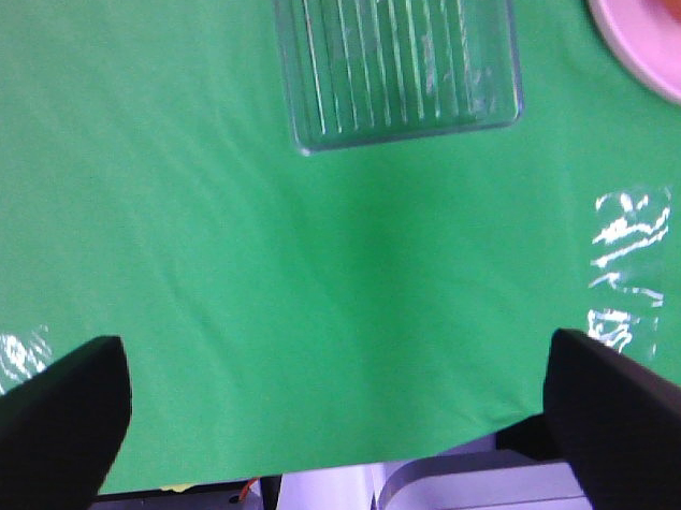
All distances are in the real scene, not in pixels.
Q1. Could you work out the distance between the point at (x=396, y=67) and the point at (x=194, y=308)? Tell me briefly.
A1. Just about 0.208 m.

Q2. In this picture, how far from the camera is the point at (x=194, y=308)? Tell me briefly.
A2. Roughly 0.360 m.

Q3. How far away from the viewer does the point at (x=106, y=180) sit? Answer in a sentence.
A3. Its depth is about 0.350 m.

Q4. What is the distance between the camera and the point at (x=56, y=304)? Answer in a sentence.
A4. That's 0.360 m.

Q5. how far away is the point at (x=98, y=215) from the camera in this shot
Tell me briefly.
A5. Estimated at 0.353 m.

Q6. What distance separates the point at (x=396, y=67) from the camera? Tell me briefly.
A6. Around 0.338 m.

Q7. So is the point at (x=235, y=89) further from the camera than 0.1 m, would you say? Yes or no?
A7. yes

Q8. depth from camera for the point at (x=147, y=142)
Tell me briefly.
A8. 0.347 m from the camera.

